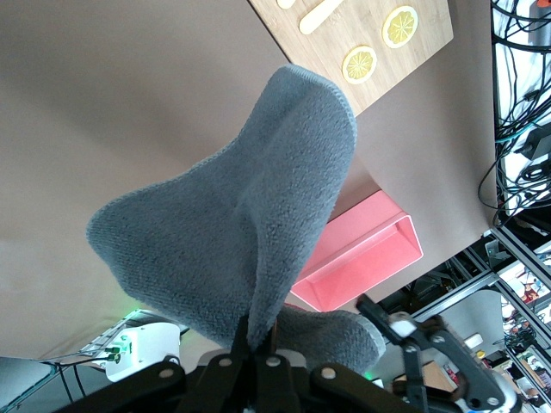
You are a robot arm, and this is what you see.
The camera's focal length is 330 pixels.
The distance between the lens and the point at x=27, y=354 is 77.9cm.
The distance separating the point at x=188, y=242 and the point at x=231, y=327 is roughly 4.9cm.
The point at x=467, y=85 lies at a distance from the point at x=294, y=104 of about 66.1cm.
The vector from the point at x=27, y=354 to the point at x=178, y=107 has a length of 72.3cm.
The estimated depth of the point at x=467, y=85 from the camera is 66.7cm.
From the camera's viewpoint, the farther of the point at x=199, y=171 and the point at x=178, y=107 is the point at x=178, y=107.
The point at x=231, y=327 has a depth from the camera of 15.2cm.
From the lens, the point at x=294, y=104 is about 16.0cm away.
